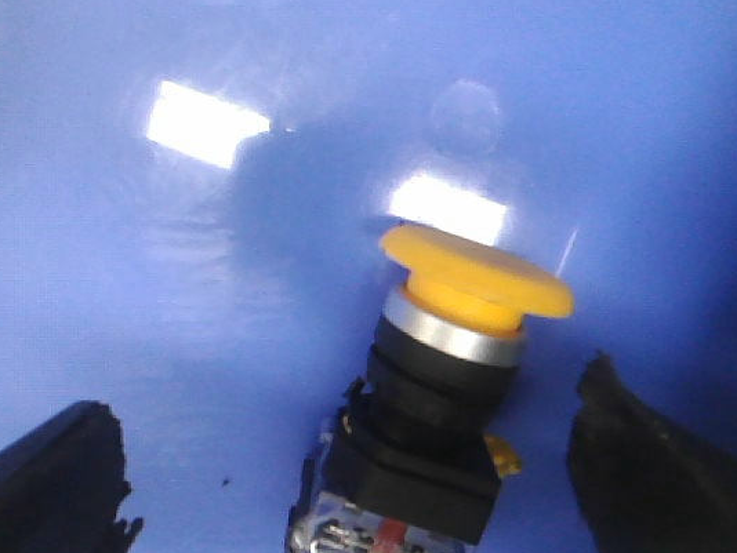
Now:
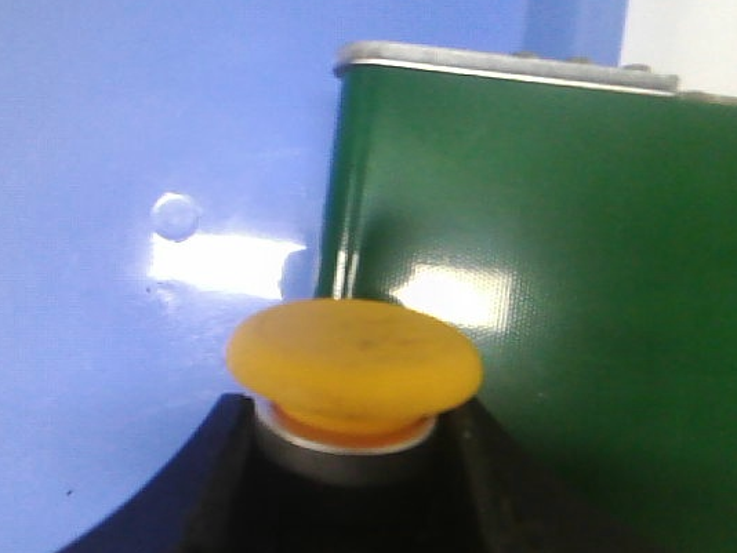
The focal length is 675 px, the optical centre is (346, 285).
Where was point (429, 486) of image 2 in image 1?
moved
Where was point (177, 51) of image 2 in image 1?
out of view
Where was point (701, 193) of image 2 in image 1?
out of view
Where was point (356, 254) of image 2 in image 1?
out of view
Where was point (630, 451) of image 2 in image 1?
out of view
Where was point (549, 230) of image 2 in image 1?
out of view
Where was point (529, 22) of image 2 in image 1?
out of view
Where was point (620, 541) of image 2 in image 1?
on the gripper
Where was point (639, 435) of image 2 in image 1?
out of view
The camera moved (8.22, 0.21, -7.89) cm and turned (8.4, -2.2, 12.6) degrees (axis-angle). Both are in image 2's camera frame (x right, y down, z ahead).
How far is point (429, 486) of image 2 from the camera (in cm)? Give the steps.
Match in image 1: it moved, so can't triangulate
Depth by eye ≈ 10.7 cm
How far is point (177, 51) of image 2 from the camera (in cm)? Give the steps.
Match in image 1: out of view, so can't triangulate
Depth by eye ≈ 22.9 cm
